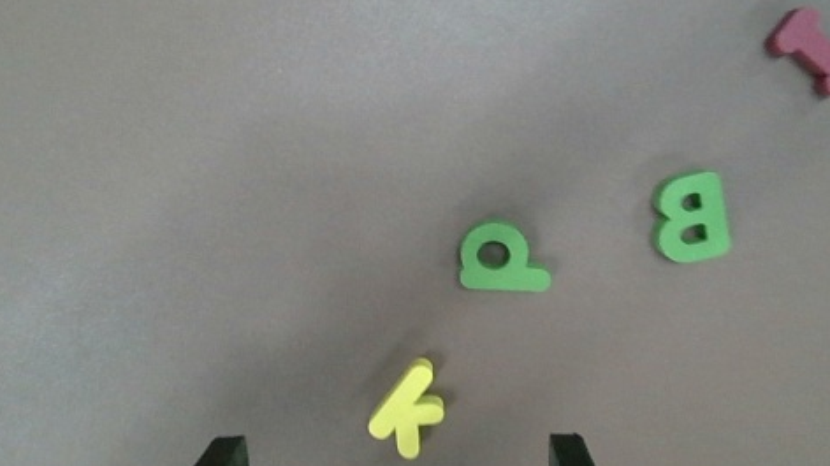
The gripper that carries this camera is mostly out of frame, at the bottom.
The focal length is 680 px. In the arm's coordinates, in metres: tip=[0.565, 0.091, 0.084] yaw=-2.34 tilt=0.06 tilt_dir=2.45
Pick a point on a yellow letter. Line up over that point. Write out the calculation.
Yellow letter: pixel (405, 407)
Spot straight below the gripper: (410, 330)
Error right in the picture ≈ -0.003 m
Error up in the picture ≈ -0.026 m
Picture right, in the arm's axes = (cos(yaw), sin(yaw)) = (cos(-2.34), sin(-2.34)) = (-0.696, -0.718)
Picture up, in the arm's axes = (-sin(yaw), cos(yaw)) = (0.718, -0.696)
Move = error right × picture right + error up × picture up = -0.003 × (-0.696, -0.718) + (-0.026) × (0.718, -0.696) = (-0.017, 0.020) m
Target = tip + move = (0.565, 0.091) + (-0.017, 0.020) = (0.548, 0.111) m
Length of the move = √((-0.017)² + 0.020²) = 0.026 m
Lined up before moving (within 0.02 m)? 0.026 ≥ 0.02, so no
